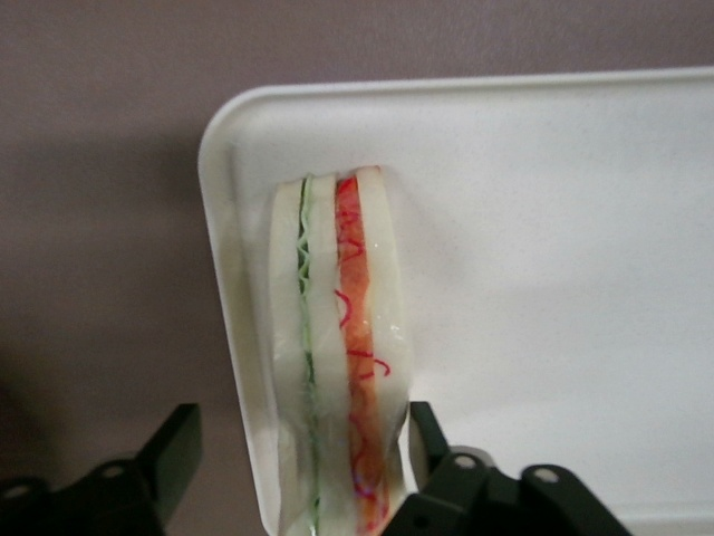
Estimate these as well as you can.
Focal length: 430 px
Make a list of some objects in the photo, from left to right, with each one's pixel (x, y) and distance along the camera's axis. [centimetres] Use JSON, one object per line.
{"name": "wrapped sandwich", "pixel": [341, 353], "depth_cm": 15.2}
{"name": "white tray", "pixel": [555, 235], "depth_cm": 20.7}

